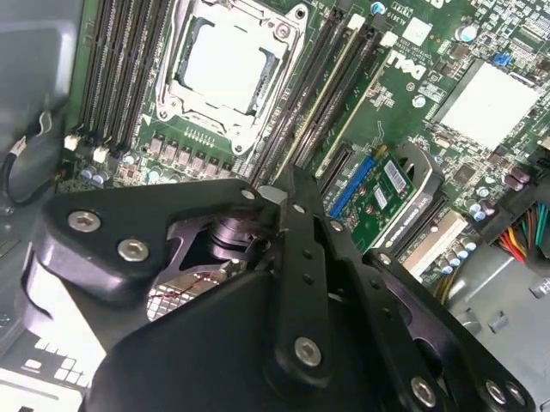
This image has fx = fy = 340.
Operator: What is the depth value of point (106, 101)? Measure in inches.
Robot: 8.9 in.
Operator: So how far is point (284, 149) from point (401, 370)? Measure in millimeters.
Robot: Approximately 187 mm.
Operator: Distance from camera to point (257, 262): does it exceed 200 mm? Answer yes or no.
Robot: no
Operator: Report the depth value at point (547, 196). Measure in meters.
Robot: Close to 0.210 m.
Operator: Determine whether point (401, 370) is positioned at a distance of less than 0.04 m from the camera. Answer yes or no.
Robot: no
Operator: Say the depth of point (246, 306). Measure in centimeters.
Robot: I'd say 7.6 cm.
